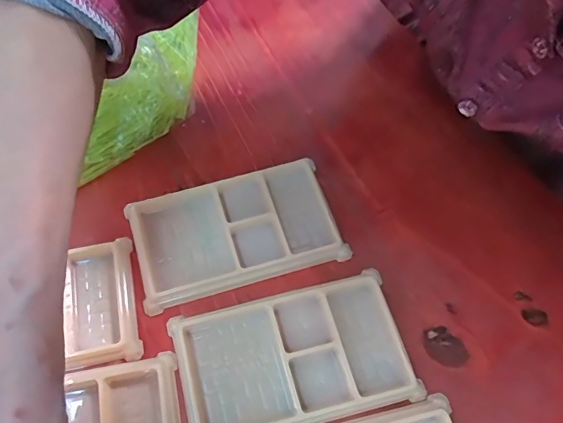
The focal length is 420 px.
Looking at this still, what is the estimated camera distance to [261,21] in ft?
1.21

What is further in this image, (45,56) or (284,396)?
(284,396)

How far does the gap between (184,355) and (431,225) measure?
18.5cm

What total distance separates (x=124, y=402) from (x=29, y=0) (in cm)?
20.5

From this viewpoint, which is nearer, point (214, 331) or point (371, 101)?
point (214, 331)

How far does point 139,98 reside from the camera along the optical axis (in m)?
0.30

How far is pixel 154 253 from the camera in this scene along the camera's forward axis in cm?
27.0

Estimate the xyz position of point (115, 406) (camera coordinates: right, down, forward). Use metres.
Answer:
(-0.095, 0.111, 0.222)

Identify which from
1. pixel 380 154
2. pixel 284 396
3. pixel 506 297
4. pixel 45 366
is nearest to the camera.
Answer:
pixel 45 366

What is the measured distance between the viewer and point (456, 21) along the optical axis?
260mm

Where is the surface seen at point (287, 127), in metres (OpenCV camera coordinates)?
(0.003, -0.063, 0.323)

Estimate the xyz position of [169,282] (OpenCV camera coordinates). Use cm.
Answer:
(-7.4, 4.7, 26.2)

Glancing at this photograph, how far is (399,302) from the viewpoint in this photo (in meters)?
0.27

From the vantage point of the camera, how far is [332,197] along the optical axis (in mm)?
301

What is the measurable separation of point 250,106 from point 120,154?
0.350 ft

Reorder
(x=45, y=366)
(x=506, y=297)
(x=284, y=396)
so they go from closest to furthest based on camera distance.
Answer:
1. (x=45, y=366)
2. (x=284, y=396)
3. (x=506, y=297)

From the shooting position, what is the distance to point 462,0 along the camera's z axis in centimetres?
25.1

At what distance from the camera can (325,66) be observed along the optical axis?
1.168ft

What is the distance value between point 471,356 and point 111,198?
25.4 cm

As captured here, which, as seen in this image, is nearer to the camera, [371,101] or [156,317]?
[156,317]

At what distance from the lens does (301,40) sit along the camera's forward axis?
36.7cm

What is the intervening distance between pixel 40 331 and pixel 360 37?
0.34m

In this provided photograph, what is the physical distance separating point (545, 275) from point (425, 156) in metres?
0.11
